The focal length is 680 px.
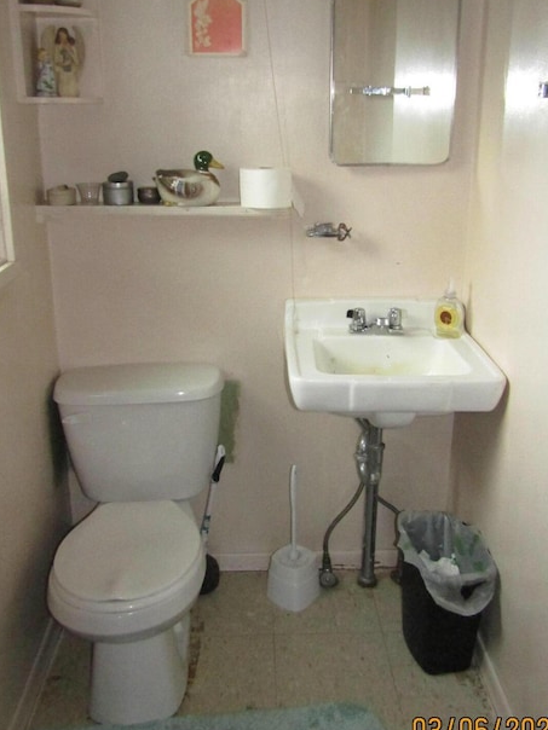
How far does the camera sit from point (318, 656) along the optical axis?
2.00 meters

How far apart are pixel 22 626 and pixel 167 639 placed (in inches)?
14.6

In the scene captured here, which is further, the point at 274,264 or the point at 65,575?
the point at 274,264

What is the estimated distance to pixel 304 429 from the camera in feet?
7.19

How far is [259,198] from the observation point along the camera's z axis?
5.81 ft

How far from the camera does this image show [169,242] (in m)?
1.97

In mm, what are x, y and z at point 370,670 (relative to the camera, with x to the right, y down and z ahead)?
(269, 840, 1945)

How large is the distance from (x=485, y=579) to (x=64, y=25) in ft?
5.95

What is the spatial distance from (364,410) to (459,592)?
1.82 feet

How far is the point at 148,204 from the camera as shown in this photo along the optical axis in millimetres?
1852

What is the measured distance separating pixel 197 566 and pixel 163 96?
49.3 inches

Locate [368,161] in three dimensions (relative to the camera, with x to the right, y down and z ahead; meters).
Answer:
(0.27, -0.58, 1.90)

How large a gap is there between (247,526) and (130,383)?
677 mm

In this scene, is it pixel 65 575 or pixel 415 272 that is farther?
pixel 415 272

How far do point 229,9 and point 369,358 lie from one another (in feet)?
3.43

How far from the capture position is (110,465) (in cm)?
196

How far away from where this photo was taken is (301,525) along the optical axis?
7.56 ft

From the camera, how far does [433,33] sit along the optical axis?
1796mm

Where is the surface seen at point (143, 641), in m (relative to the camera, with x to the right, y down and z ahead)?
(-0.32, 0.67, 1.72)

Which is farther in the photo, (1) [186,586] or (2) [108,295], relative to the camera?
(2) [108,295]

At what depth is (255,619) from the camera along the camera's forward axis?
7.04 feet
